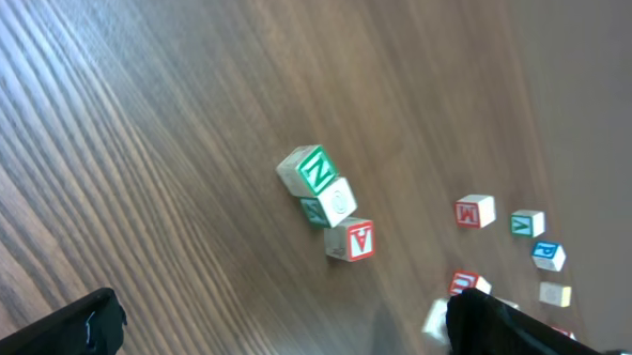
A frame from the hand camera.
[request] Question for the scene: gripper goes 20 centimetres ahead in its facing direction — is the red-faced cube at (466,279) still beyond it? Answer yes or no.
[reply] Yes
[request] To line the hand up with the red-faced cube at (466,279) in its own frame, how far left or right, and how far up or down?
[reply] Right 20.4 centimetres, down 20.2 centimetres
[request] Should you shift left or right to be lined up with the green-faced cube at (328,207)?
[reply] Right
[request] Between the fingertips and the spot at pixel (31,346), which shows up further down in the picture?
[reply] The spot at pixel (31,346)
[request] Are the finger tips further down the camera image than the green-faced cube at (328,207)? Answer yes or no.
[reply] Yes
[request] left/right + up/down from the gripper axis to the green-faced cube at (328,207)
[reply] Right 3.0 centimetres, down 6.2 centimetres
